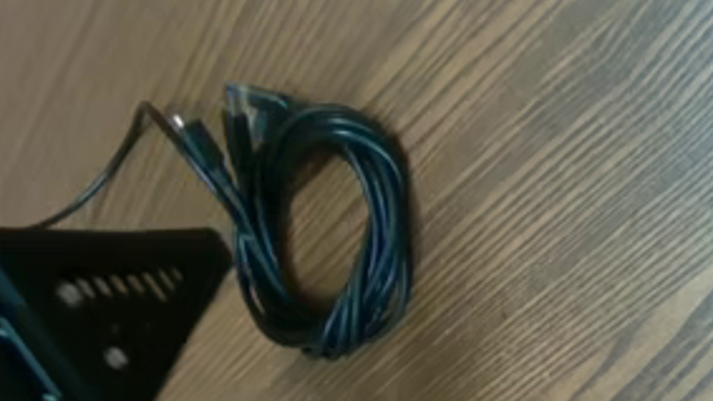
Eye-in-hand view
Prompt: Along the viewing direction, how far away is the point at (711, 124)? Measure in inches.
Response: 10.4 in.

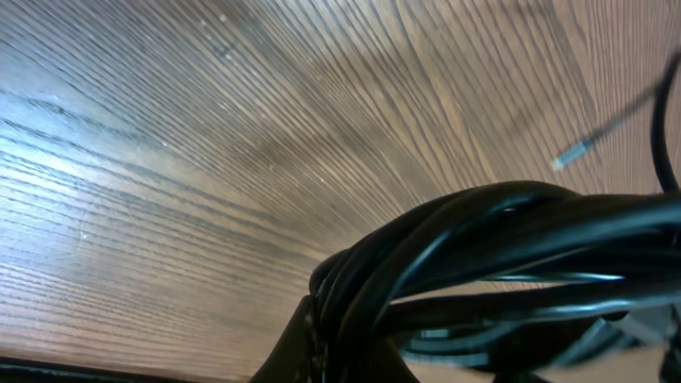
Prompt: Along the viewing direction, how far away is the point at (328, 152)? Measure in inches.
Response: 10.0 in.

